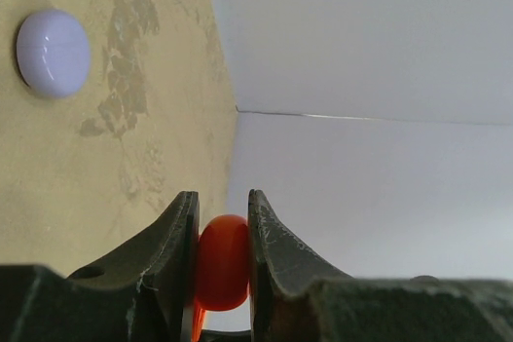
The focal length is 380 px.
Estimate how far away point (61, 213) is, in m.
0.248
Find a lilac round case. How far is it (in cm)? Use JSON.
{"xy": [54, 53], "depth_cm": 20.1}
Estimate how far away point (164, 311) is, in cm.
7.4
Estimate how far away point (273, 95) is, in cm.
88.0
